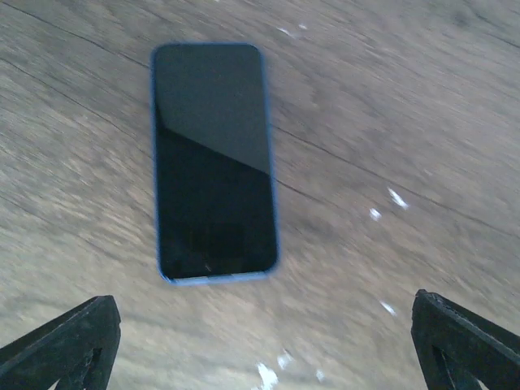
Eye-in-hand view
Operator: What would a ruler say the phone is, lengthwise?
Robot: 14.7 cm
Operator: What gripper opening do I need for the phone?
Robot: 7.0 cm
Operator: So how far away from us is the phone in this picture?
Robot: 18.9 cm
